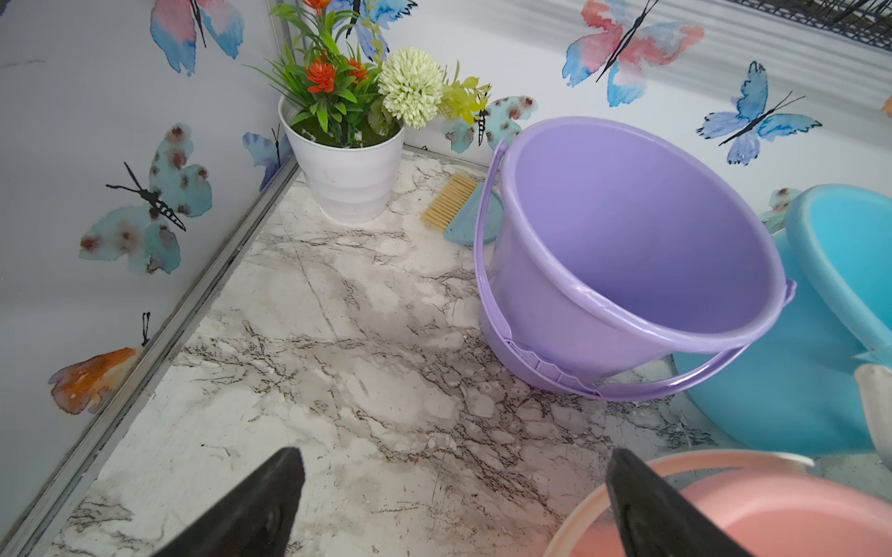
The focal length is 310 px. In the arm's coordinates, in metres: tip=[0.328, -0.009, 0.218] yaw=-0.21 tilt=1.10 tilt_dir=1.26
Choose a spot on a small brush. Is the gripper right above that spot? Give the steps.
Small brush: pixel (458, 208)
Going straight down, the gripper lands at: (407, 500)
Error right in the image: about 0.047 m
Error up in the image: about 0.325 m
Image right, in the arm's axes = (cos(yaw), sin(yaw)) = (cos(-0.21), sin(-0.21)) = (0.978, -0.208)
Image up, in the arm's axes = (-sin(yaw), cos(yaw)) = (0.208, 0.978)
Move = error right * image right + error up * image up = 0.047 * (0.978, -0.208) + 0.325 * (0.208, 0.978) = (0.114, 0.308) m
Goal = tip + move = (0.328, -0.009) + (0.114, 0.308) = (0.442, 0.299) m
Length of the move = sqrt(0.114^2 + 0.308^2) = 0.328 m
Lined up (within 0.02 m)? 0.328 >= 0.02, so no
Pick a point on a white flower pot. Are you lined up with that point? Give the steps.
White flower pot: pixel (344, 179)
Going straight down, the gripper lands at: (407, 500)
Error right in the image: about -0.089 m
Error up in the image: about 0.261 m
Image right, in the arm's axes = (cos(yaw), sin(yaw)) = (cos(-0.21), sin(-0.21)) = (0.978, -0.208)
Image up, in the arm's axes = (-sin(yaw), cos(yaw)) = (0.208, 0.978)
Move = error right * image right + error up * image up = -0.089 * (0.978, -0.208) + 0.261 * (0.208, 0.978) = (-0.033, 0.274) m
Goal = tip + move = (0.328, -0.009) + (-0.033, 0.274) = (0.295, 0.265) m
Length of the move = sqrt((-0.033)^2 + 0.274^2) = 0.276 m
Lined up (within 0.02 m)? 0.276 >= 0.02, so no
